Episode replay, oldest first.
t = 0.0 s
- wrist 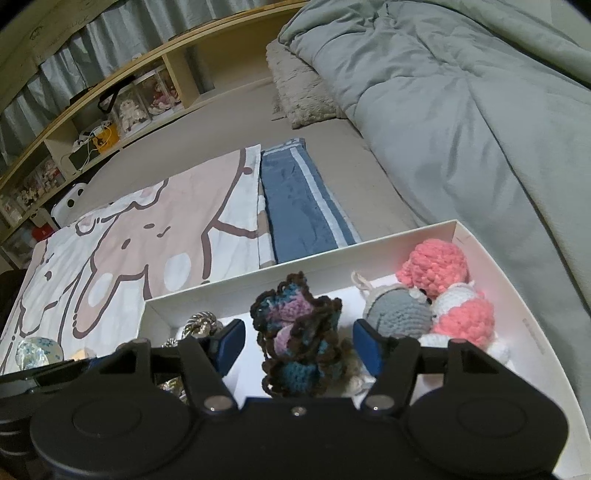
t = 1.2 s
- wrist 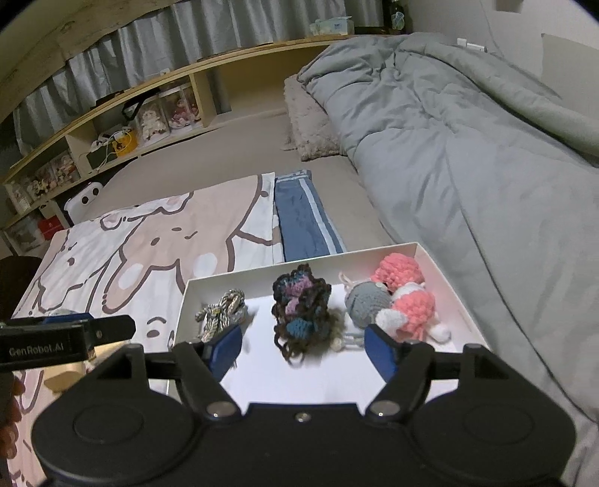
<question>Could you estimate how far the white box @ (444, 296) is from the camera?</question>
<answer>11.9 inches.</answer>
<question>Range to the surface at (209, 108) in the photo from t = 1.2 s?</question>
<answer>41.0 inches.</answer>
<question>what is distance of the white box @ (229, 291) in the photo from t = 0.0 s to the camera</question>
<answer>9.5 inches.</answer>
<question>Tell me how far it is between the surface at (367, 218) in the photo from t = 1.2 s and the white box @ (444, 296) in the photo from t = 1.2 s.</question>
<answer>9.1 inches.</answer>
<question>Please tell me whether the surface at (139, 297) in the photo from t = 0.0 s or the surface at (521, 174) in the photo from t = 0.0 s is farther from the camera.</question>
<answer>The surface at (139, 297) in the photo from t = 0.0 s.</answer>
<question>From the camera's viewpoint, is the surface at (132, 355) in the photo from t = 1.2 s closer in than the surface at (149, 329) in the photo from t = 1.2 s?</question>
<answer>Yep.</answer>
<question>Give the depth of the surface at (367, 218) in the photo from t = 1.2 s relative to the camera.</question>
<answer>19.5 inches.</answer>
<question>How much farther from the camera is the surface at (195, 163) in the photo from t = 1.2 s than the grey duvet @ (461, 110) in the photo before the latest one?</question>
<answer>21.6 inches.</answer>
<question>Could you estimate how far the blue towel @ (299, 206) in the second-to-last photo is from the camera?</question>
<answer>13.6 inches.</answer>
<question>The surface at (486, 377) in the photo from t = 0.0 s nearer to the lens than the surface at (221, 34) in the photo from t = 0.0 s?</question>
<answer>Yep.</answer>
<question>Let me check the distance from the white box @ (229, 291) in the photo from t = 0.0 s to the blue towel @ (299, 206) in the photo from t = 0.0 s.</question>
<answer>6.1 inches.</answer>
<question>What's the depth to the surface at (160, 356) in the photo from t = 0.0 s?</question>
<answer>3.3 inches.</answer>
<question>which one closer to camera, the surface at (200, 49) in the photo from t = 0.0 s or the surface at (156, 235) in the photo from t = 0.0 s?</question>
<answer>The surface at (156, 235) in the photo from t = 0.0 s.</answer>
